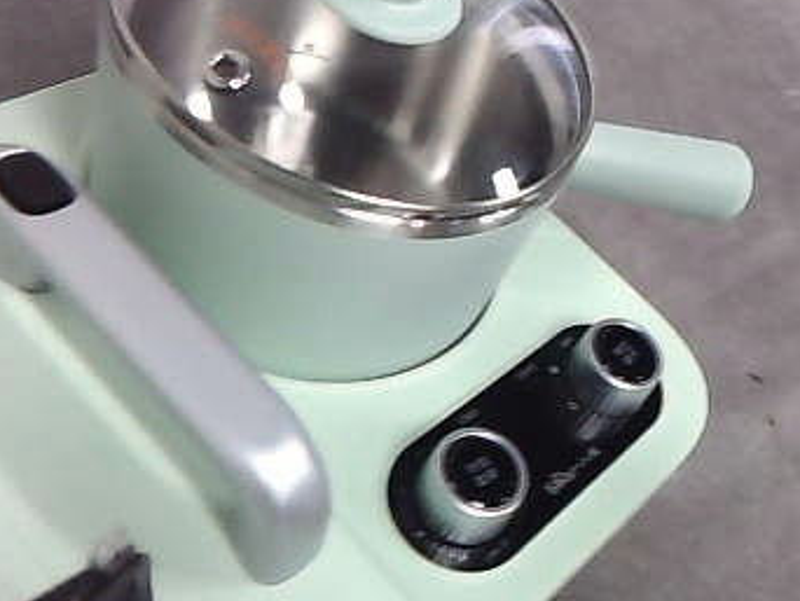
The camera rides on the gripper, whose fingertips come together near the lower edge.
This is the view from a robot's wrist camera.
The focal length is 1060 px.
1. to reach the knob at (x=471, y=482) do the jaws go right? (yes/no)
no
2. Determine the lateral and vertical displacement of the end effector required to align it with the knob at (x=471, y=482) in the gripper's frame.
left: 2 cm; down: 10 cm
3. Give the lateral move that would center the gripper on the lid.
left: 4 cm
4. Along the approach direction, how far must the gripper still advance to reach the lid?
around 22 cm
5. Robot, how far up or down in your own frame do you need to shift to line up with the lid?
up: 3 cm
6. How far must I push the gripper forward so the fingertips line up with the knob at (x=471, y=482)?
around 19 cm
